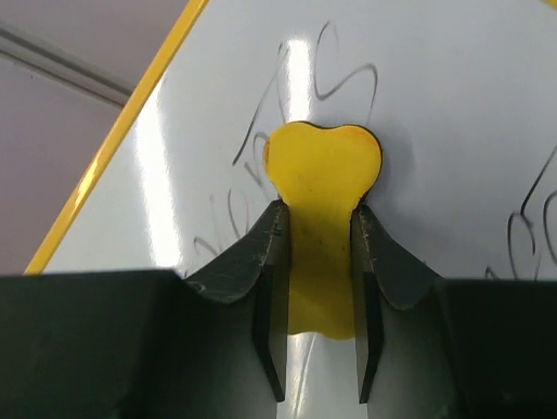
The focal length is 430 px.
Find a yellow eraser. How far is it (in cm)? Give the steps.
Location: (322, 169)
Edges: (303, 331), (325, 128)
Size in the image = √((325 - 303)² + (331 - 128)²) = 204 px
Actual size ≈ 6.8 cm
Depth = focal length × actual size / size in the image = 430 × 6.8 / 204 = 14.3 cm
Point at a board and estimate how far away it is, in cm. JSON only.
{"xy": [495, 145], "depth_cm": 15.4}
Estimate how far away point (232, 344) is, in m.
0.06
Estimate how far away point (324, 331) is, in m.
0.14
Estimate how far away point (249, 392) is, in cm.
7.6
